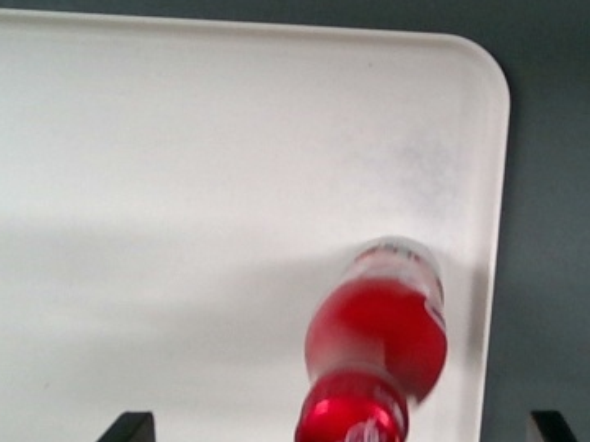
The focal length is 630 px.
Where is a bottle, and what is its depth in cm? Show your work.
Position in the image: (376, 338)
Endpoints: (307, 332), (428, 390)
Apparent size = sqrt((428 - 307)^2 + (390 - 332)^2) = 134 px
Actual size ≈ 4.5 cm
Distance = focal length * actual size / apparent size = 630 * 4.5 / 134 = 21.2 cm
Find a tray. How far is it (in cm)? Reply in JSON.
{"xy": [107, 213], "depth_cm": 34.0}
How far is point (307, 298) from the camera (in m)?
0.337
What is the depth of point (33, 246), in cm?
34.4
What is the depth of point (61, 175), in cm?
33.9
